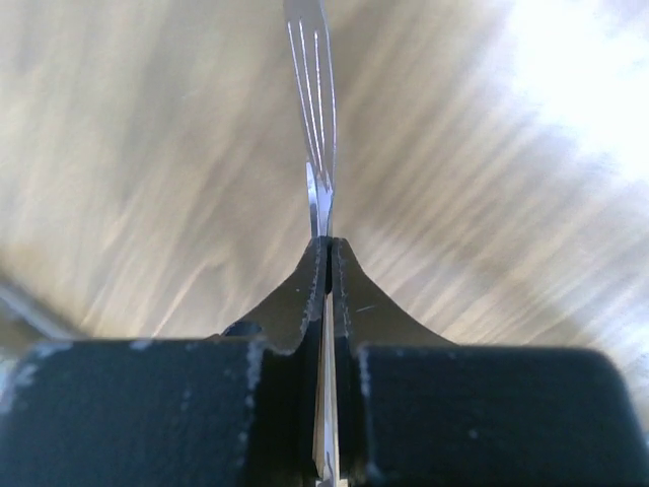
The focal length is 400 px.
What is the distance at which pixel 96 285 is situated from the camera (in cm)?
25.5

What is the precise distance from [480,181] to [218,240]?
14.2cm

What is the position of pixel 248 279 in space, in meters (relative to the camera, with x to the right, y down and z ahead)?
(-0.046, 0.019, 0.228)

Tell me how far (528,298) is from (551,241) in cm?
3.0

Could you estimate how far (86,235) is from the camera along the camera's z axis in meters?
0.24

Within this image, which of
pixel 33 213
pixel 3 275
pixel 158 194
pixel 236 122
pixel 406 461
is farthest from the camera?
pixel 3 275

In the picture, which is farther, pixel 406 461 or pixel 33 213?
pixel 33 213

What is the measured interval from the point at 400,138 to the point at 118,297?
0.656ft

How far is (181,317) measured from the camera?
0.25 m

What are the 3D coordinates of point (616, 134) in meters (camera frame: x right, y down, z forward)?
(0.123, -0.048, 0.168)

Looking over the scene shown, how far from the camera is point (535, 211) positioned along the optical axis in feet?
0.61

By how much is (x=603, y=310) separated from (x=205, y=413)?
214 millimetres

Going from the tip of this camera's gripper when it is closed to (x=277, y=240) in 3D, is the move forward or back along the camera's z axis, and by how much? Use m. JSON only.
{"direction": "forward", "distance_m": 0.068}

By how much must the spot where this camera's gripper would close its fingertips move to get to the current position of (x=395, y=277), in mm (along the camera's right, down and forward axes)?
(37, 0, 59)

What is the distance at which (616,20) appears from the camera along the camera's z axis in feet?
0.52

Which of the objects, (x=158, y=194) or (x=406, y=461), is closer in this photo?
(x=406, y=461)

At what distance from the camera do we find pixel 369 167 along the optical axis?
0.644 feet

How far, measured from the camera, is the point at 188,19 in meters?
0.20

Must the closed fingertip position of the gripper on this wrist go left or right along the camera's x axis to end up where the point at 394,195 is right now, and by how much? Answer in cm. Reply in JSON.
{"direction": "right", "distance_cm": 3.4}

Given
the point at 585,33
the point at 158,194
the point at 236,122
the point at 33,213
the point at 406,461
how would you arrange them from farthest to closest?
the point at 33,213 > the point at 158,194 > the point at 236,122 > the point at 585,33 > the point at 406,461

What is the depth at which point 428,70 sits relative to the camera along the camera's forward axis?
17.9 cm

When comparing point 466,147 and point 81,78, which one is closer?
point 466,147

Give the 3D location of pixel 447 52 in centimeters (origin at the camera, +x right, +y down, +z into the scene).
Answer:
(5.3, -8.6, 17.5)

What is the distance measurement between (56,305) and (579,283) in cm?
31.8

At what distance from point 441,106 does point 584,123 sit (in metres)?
0.06

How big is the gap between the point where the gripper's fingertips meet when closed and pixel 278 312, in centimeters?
6.5

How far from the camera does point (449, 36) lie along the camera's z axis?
0.568 ft
